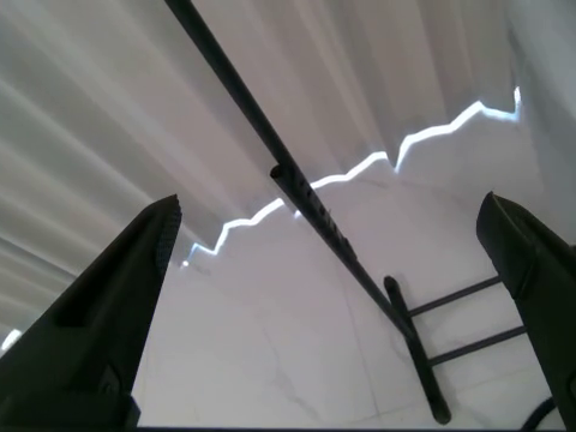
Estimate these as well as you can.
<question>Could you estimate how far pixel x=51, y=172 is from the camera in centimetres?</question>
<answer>122</answer>
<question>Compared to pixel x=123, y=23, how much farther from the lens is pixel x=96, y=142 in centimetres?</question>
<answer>23</answer>
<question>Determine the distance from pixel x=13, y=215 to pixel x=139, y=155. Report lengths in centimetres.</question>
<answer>48</answer>
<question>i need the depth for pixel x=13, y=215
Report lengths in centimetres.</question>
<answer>131</answer>
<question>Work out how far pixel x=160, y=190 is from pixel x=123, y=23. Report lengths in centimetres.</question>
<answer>56</answer>
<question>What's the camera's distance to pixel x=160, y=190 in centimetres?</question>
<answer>137</answer>
